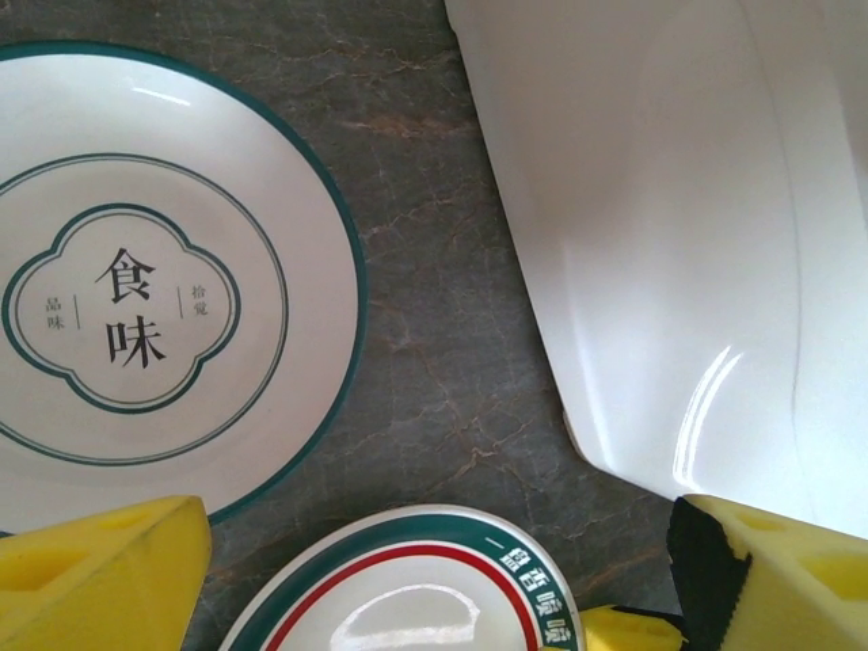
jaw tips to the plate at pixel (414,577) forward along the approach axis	10 cm
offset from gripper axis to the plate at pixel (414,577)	1 cm left; 13 cm down
